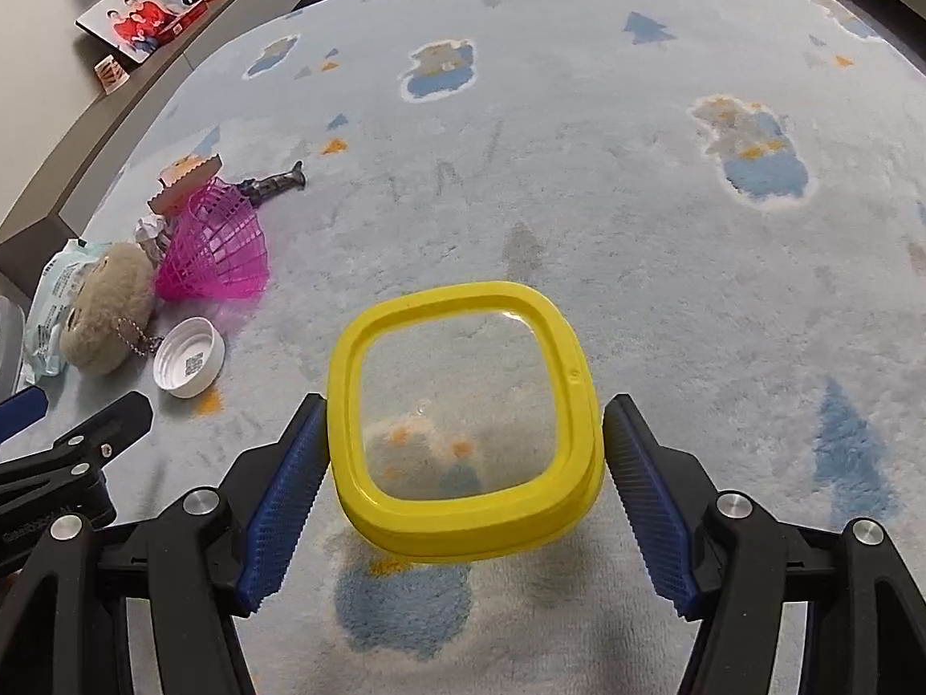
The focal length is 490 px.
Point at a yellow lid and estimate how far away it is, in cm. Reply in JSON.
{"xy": [462, 408], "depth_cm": 17.0}
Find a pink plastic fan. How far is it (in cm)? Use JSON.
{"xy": [217, 255], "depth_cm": 21.7}
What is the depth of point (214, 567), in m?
0.062
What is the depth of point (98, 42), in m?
0.919
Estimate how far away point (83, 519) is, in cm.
6.3
